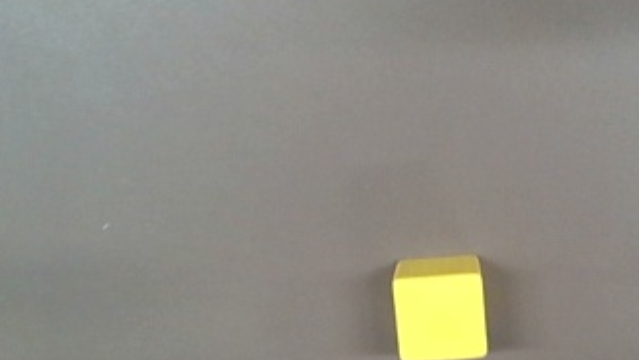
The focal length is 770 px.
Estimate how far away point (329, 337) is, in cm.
48.0
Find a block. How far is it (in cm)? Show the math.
Location: (440, 311)
Endpoints: (392, 313), (486, 306)
Apparent span = sqrt((486 - 392)^2 + (313 - 306)^2) = 94 px
Physical span: about 5.3 cm
Distance from the camera = focal length * physical span / apparent span = 770 * 5.3 / 94 = 43.4 cm
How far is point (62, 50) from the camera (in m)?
0.451
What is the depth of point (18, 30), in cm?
44.9
